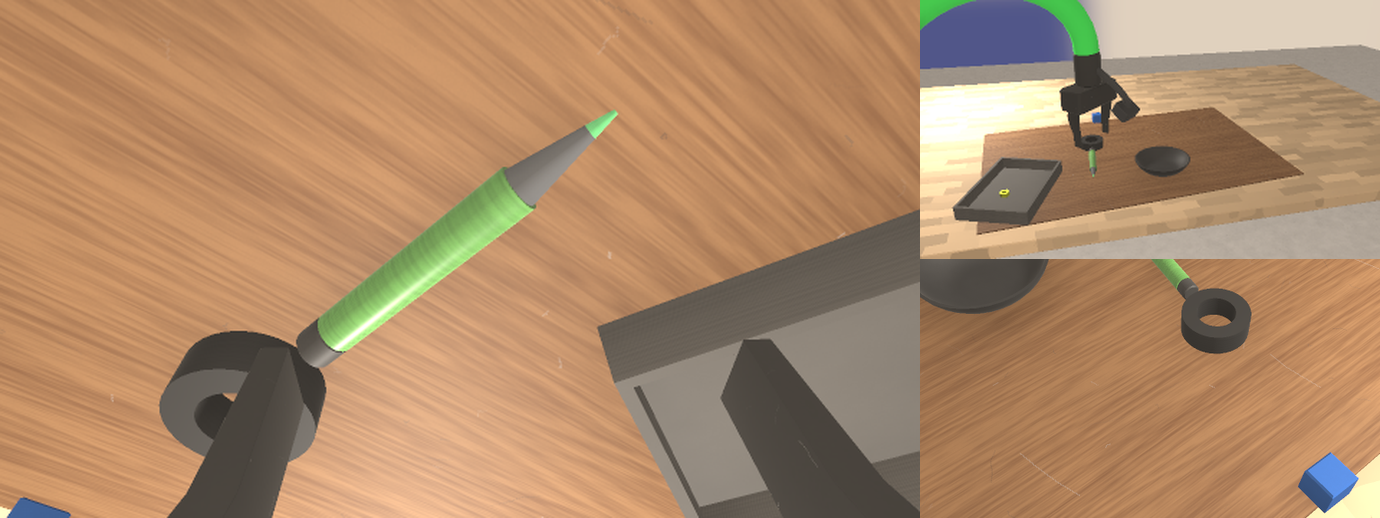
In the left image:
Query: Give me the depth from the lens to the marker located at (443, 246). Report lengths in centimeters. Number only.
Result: 15.8
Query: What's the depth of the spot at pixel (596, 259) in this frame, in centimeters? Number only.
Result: 17.8
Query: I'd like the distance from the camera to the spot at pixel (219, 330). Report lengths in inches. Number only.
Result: 7.8
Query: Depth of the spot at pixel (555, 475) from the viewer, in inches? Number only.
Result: 9.8
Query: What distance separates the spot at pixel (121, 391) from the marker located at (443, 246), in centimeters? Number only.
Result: 15.6
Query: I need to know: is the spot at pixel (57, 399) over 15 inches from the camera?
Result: Nope
